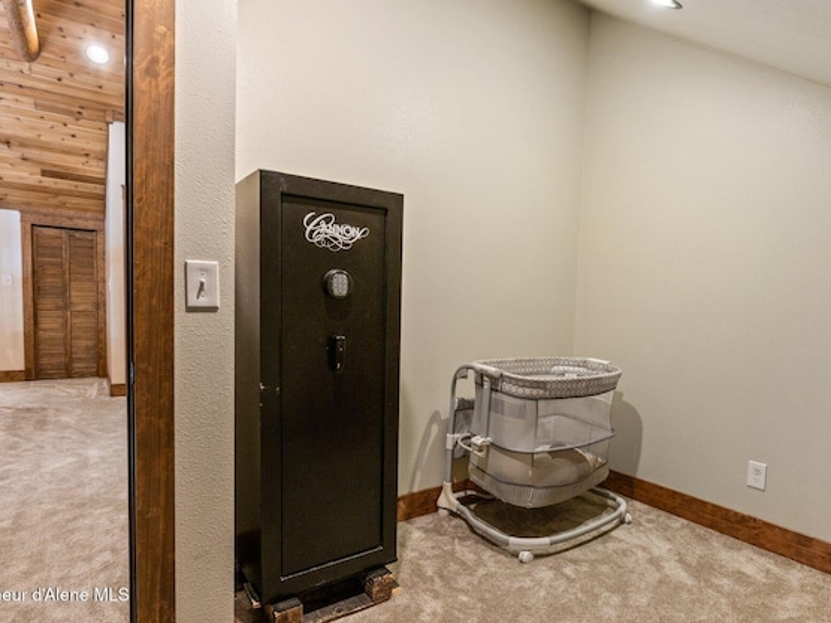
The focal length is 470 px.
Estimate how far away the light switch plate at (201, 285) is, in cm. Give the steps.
Edges: (201, 260), (201, 311)
Physical size ≈ 12.9 cm
Apparent size = 311 − 260 = 51 px
Distance from the camera = focal length × physical size / apparent size = 470 × 12.9 / 51 = 118.9 cm
